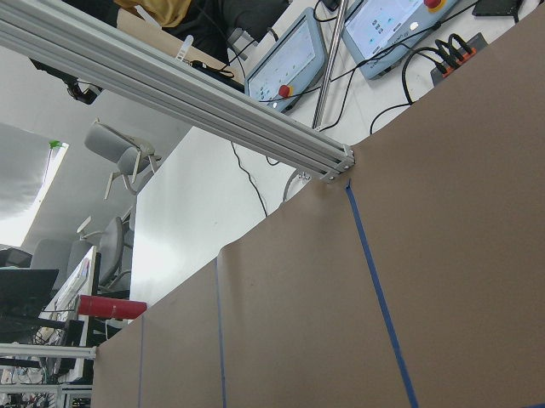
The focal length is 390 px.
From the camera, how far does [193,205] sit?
130.8 centimetres

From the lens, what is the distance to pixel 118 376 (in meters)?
1.166

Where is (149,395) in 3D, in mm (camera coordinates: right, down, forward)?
(-310, 483, 982)

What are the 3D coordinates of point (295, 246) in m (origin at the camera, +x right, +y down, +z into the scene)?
(0.038, 0.078, 0.691)

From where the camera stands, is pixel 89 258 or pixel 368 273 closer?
pixel 368 273

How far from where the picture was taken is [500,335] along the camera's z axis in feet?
1.330

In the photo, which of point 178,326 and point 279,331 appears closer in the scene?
point 279,331

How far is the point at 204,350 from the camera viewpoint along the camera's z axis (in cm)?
83.8

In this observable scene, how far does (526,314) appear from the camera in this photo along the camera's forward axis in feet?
1.285

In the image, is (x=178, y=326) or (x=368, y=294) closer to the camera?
(x=368, y=294)

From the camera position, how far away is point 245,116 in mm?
514

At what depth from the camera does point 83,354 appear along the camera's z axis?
52.15 inches

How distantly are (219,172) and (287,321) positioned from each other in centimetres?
66.7

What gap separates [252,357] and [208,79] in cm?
49.0

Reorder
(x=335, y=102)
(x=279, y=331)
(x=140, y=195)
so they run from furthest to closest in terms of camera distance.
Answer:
1. (x=140, y=195)
2. (x=335, y=102)
3. (x=279, y=331)

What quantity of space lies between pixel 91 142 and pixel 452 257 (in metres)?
2.500

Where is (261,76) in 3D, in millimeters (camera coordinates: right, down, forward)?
(-35, -358, 1110)

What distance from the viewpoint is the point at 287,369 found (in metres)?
0.632

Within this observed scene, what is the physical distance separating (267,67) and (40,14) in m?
0.779

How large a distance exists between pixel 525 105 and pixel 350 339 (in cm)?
36.6

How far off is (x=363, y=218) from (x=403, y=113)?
165 mm

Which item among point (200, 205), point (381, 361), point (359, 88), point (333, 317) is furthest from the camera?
point (200, 205)

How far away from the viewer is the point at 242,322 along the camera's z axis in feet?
2.485
